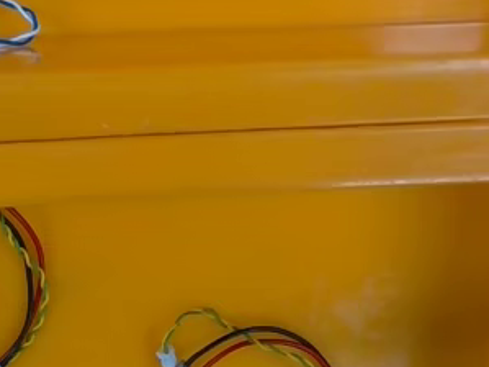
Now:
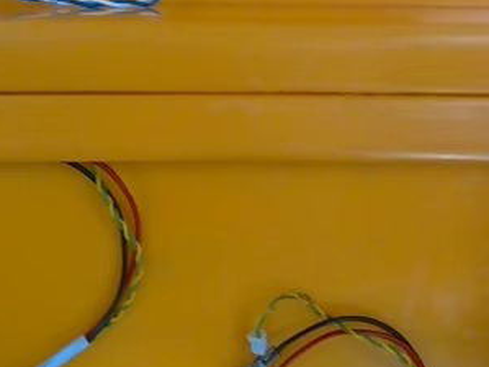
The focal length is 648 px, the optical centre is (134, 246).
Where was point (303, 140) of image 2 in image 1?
[159, 179]
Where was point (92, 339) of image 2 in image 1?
[5, 365]
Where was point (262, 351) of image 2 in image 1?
[172, 366]
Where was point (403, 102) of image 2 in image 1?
[252, 139]
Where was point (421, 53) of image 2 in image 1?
[264, 91]
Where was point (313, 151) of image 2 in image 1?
[170, 190]
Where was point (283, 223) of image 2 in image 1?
[182, 242]
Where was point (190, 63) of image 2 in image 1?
[42, 112]
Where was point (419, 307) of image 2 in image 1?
[321, 314]
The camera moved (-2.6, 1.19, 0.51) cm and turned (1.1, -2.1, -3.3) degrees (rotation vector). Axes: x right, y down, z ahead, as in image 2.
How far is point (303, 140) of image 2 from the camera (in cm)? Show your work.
In image 1: (159, 179)
Lens distortion: small
Without the rotation = (159, 179) rotated by (-1.1, 2.1, 3.3) degrees = (186, 194)
Disparity in x = 186 − 303 = -117 px
Pixels from centre = 186 − 134 = 52 px
Depth = (focal length × move right − pixels from centre × move ahead) / disparity = (648 × (-2.6) − 52 × 0.51) / (-117) = (-1684.8 − 26.52) / (-117) = -1711.32 / (-117) = 14.6 cm
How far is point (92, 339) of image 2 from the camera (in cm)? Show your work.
In image 1: (5, 365)
Lens distortion: small
Without the rotation = (5, 365) rotated by (-1.1, 2.1, 3.3) degrees = (22, 370)
Disparity in x = 22 − 92 = -70 px
Pixels from centre = 22 − 134 = -112 px
Depth = (focal length × move right − pixels from centre × move ahead) / disparity = (648 × (-2.6) − (-112) × 0.51) / (-70) = (-1684.8 − (-57.12)) / (-70) = -1627.68 / (-70) = 23.3 cm
